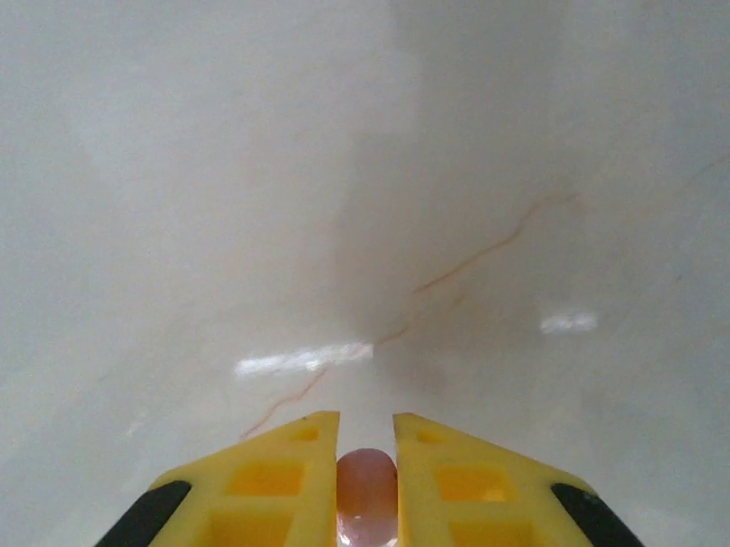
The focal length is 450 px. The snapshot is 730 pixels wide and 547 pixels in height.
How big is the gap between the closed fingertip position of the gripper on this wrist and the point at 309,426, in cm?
1.7

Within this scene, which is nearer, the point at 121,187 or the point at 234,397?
the point at 121,187

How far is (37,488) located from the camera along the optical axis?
16.9 cm

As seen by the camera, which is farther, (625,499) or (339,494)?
(625,499)

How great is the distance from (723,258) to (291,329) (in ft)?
0.295

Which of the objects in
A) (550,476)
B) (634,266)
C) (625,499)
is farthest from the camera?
(625,499)

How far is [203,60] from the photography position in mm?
84

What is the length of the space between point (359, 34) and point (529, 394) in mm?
85

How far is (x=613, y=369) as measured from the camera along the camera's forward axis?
9.7cm

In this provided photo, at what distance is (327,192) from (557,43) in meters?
0.048

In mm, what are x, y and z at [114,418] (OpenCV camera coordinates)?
(-78, 46, 140)

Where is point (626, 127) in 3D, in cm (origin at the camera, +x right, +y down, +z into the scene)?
(4.5, -2.5, 7.5)

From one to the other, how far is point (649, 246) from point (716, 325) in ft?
0.075

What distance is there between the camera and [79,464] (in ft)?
0.511

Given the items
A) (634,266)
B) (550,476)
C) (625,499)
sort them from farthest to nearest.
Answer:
(625,499), (634,266), (550,476)

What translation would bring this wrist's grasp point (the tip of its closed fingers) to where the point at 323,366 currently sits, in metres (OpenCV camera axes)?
(-0.011, -0.010, 0.019)

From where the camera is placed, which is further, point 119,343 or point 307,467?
point 119,343

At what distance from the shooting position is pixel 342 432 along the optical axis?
122 mm

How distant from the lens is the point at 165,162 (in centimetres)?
9.5

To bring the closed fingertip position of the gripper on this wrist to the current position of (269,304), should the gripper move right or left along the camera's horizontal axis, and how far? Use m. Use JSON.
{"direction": "left", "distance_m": 0.024}

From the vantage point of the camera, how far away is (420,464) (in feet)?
0.225

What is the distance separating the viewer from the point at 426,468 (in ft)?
0.220

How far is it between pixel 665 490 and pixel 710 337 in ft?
0.151

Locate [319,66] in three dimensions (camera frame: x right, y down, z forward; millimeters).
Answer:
(-8, -37, 80)

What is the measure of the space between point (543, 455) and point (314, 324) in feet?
0.219

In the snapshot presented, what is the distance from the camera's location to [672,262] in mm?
84

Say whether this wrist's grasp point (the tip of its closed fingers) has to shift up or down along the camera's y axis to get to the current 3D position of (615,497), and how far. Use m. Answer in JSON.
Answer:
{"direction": "down", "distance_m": 0.024}
